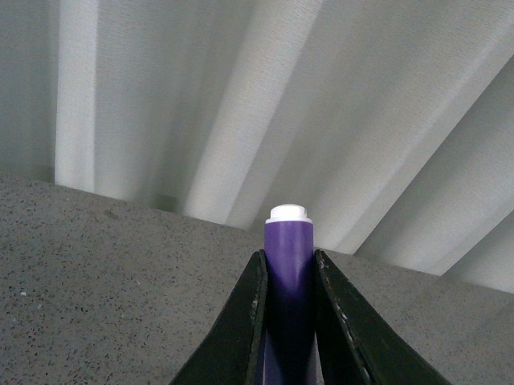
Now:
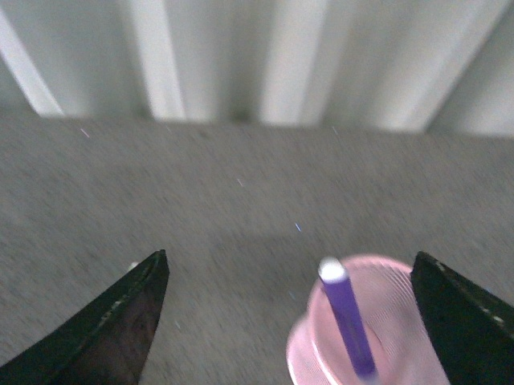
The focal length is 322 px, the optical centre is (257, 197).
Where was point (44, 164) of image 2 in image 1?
out of view
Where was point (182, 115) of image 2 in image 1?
[90, 186]
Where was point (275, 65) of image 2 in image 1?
[211, 155]
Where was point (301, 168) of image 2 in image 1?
[219, 276]
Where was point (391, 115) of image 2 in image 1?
[324, 234]
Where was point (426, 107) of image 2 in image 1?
[358, 232]
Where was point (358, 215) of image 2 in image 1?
hidden
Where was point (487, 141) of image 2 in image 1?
[411, 277]
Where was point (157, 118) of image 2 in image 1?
[57, 183]
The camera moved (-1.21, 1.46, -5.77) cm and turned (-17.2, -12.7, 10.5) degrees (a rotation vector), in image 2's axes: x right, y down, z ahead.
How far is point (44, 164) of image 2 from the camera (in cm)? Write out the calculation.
Match in image 1: out of view, so can't triangulate
Depth ≈ 35.2 cm
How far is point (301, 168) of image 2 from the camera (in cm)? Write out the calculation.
Match in image 1: (219, 276)
Lens distortion: small
With the camera's turn undone = (219, 276) rotated by (17.2, 12.7, -10.5) degrees = (297, 177)
Disparity in y = 177 - 168 = 9 px, too small to triangulate
Depth ≈ 38.2 cm
